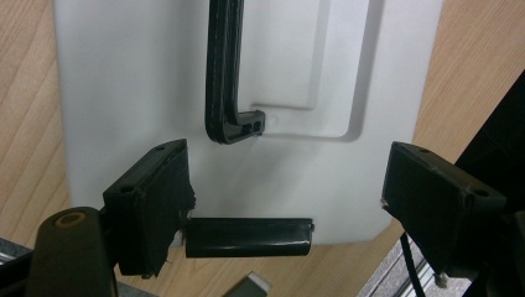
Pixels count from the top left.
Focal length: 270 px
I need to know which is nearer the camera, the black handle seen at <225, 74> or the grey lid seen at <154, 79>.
I'd say the black handle.
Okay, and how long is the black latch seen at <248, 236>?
close to 6.8 centimeters
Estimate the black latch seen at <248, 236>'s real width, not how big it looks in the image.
2.1 centimeters or so.
